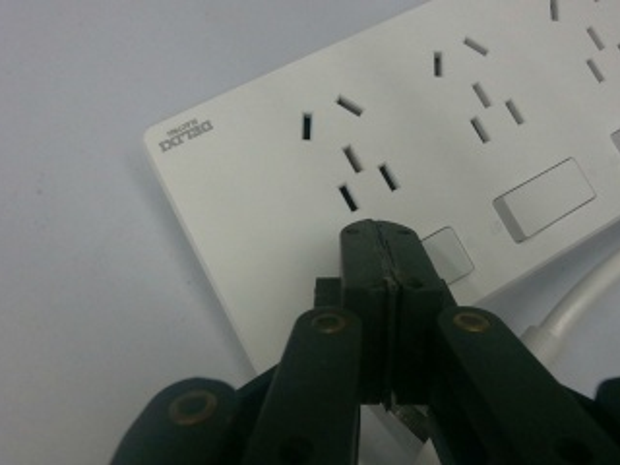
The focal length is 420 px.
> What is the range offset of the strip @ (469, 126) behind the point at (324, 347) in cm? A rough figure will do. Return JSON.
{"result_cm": 5}
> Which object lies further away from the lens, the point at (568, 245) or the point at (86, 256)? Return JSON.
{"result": "point at (86, 256)"}
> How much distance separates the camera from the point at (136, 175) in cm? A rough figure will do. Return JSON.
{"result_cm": 14}
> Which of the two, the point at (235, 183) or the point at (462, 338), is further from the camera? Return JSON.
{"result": "point at (235, 183)"}
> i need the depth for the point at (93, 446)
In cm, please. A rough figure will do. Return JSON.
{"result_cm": 12}
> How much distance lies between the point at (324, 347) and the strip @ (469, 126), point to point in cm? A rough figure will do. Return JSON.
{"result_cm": 8}
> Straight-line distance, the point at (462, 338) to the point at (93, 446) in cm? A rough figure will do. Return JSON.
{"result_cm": 11}
